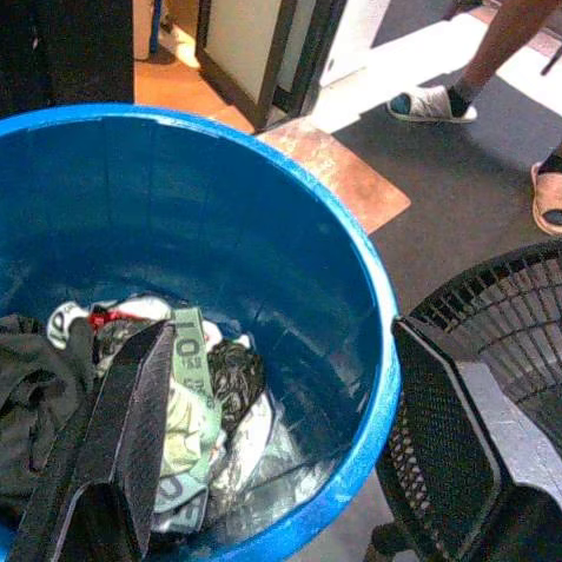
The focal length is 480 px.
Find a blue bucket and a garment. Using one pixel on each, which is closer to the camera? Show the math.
Blue bucket: at (85, 203), depth: about 39.3 cm
Garment: at (237, 368), depth: about 45.9 cm
Compare the depths: 39.3 < 45.9
Closer to the camera: blue bucket
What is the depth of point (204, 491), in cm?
37.6
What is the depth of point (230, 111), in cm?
124.9
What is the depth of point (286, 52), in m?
1.12
